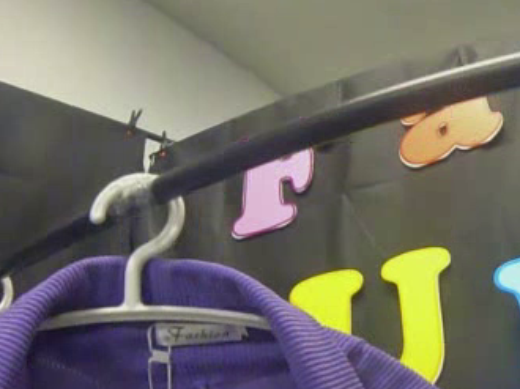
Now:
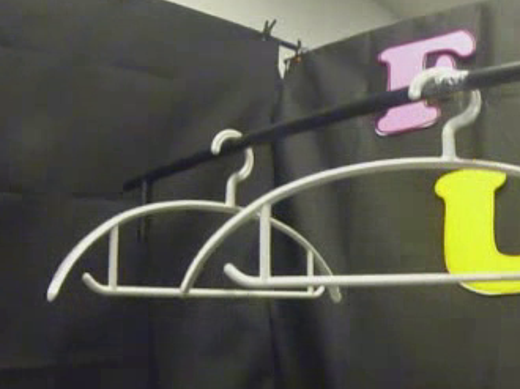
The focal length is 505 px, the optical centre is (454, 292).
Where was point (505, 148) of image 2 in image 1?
[362, 248]
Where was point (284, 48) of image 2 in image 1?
[150, 141]
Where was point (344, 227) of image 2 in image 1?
hidden
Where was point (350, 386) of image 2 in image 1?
out of view
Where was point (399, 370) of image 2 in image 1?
out of view
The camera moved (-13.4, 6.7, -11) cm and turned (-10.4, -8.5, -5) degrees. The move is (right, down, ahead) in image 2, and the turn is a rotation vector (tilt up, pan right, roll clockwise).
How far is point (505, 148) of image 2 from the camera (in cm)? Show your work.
In image 1: (362, 248)
Lens distortion: too large to triangulate
Depth ≈ 104.8 cm
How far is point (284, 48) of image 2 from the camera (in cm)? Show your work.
In image 1: (150, 141)
Lens distortion: too large to triangulate
Depth ≈ 149.6 cm
